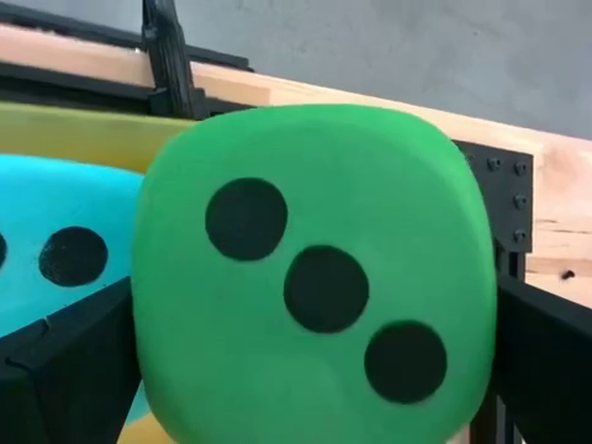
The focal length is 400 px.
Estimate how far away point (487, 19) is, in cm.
137.2
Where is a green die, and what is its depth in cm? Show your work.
Position in the image: (315, 307)
Edges: (132, 274), (493, 274)
Span in the image = 493 - 132 = 361 px
Real span ≈ 7.3 cm
Depth = focal length · real span / span in the image = 400 · 7.3 / 361 = 8.1 cm
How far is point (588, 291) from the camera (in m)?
0.279
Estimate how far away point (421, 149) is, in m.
0.079
